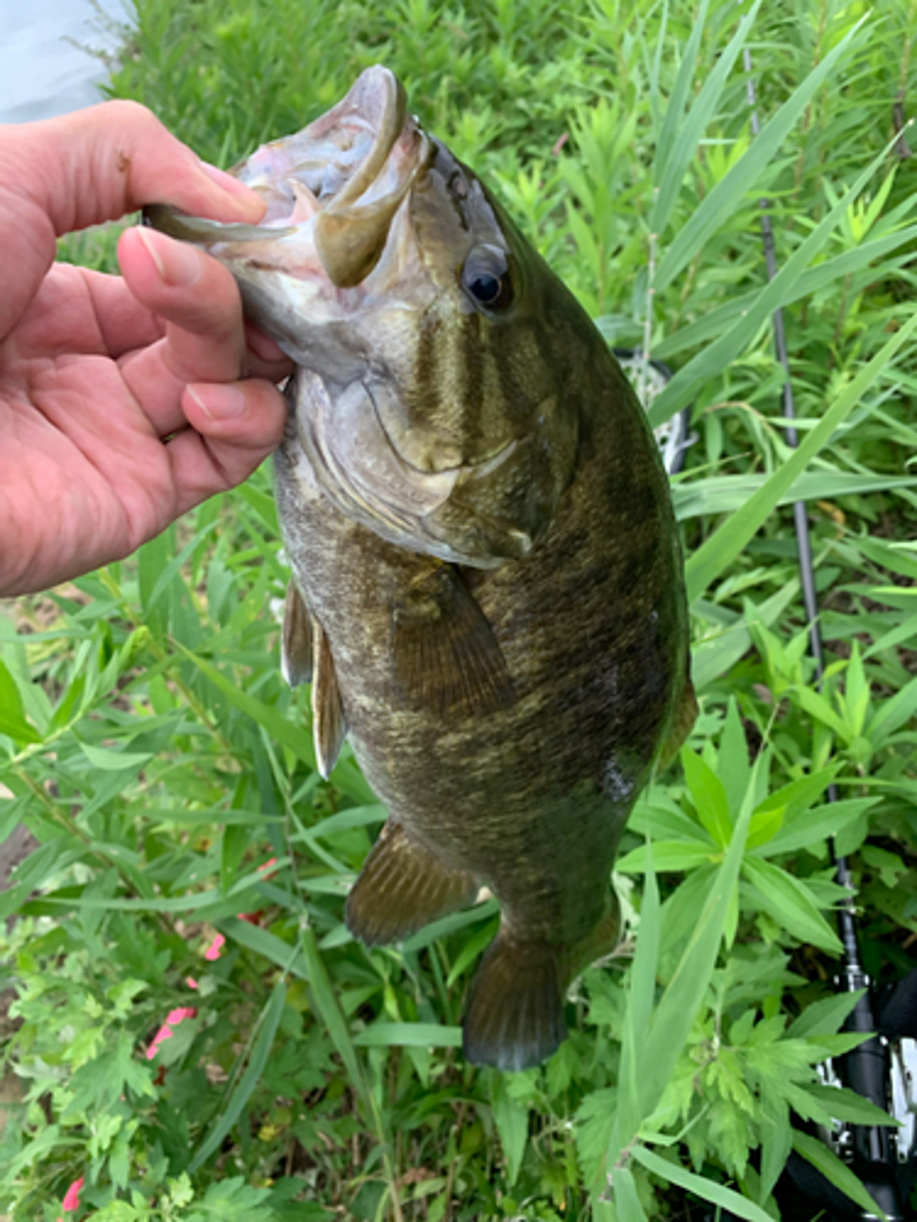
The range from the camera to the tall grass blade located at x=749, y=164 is 64cm.
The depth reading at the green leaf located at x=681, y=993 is 43cm.
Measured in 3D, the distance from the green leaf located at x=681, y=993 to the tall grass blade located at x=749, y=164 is 50cm.
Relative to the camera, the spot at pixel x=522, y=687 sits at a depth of 53cm.
